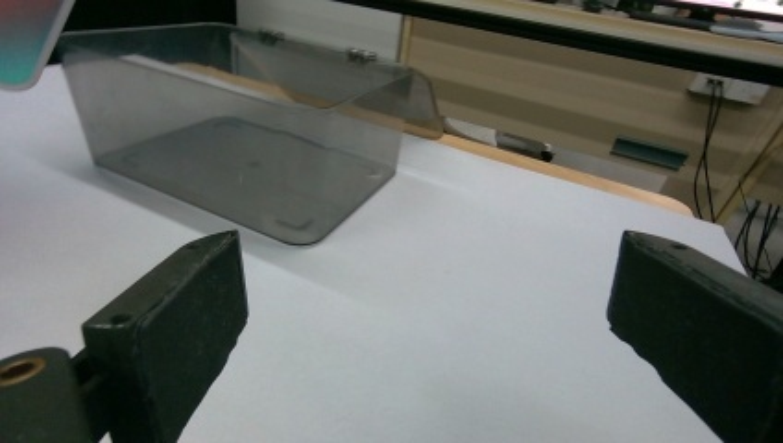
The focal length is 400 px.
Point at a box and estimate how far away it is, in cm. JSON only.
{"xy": [252, 120], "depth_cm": 23.8}
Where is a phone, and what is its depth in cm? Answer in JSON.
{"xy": [34, 19], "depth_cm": 20.2}
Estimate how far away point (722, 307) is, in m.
0.067
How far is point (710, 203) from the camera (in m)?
1.264
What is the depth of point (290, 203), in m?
0.258
